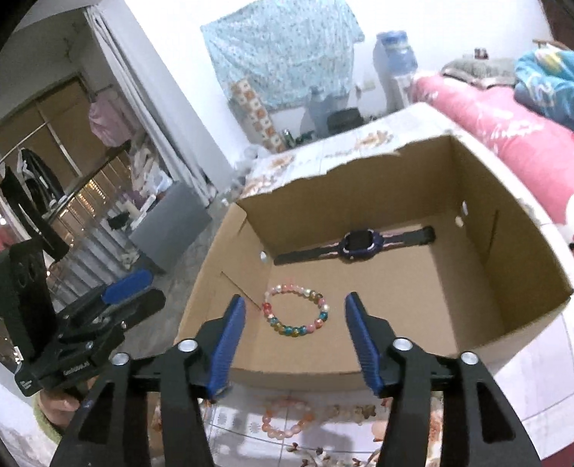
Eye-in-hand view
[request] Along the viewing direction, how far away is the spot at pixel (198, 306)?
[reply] 8.5 in
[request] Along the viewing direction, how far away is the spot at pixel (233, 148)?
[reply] 77.3 in
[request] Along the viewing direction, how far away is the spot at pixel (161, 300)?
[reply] 6.1 in
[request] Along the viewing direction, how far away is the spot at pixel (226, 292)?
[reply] 10.3 in
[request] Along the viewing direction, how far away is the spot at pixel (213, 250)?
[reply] 10.3 in
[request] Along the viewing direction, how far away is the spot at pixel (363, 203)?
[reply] 11.5 in
